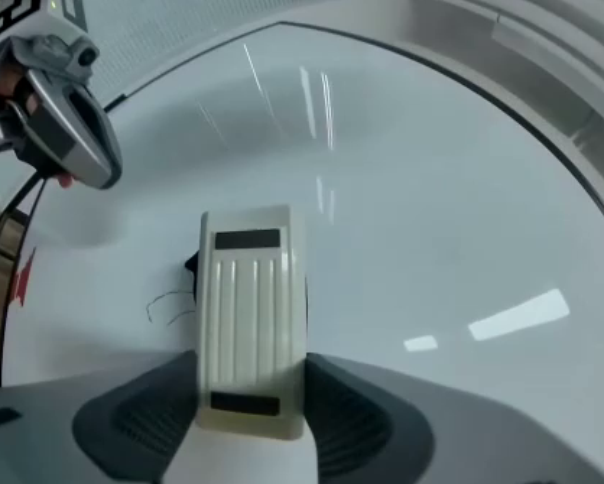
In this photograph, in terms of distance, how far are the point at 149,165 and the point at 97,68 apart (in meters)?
0.93

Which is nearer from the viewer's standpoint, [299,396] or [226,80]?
[299,396]

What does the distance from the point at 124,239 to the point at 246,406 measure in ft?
0.76

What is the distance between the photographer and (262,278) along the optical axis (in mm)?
91

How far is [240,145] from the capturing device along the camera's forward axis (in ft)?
0.81

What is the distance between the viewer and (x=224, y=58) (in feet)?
1.53

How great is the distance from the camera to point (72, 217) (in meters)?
0.24

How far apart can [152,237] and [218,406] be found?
18.9 cm

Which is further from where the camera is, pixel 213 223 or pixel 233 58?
pixel 233 58

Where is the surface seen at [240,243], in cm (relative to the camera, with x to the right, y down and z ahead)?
(-2.7, 0.1, 9.3)

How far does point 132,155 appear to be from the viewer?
0.29 meters

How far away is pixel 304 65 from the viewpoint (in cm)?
34.9

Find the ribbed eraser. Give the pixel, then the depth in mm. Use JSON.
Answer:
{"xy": [249, 312], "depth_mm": 87}

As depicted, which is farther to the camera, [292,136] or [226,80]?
[226,80]

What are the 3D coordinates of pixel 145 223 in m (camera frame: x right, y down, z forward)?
(-0.176, -0.023, 0.206)

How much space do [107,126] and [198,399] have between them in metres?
0.23

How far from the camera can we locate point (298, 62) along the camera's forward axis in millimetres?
359

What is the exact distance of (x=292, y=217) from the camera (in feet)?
0.32
